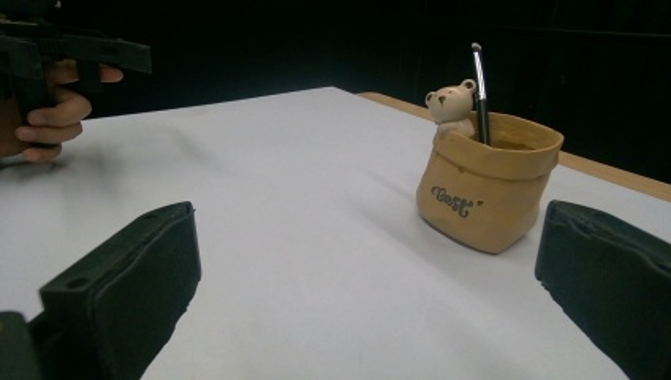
<question>What is the depth value of point (598, 41) in millimeters?</question>
<answer>912</answer>
<question>What is the depth value of point (486, 170) in millimeters?</question>
<answer>206</answer>
<question>What is the depth value of point (37, 62) in millimeters?</question>
<answer>237</answer>
<question>What is the depth value of point (375, 257) in millimeters?</question>
<answer>229</answer>
<question>What is the depth value of point (551, 319) in millimeters?</question>
<answer>184</answer>
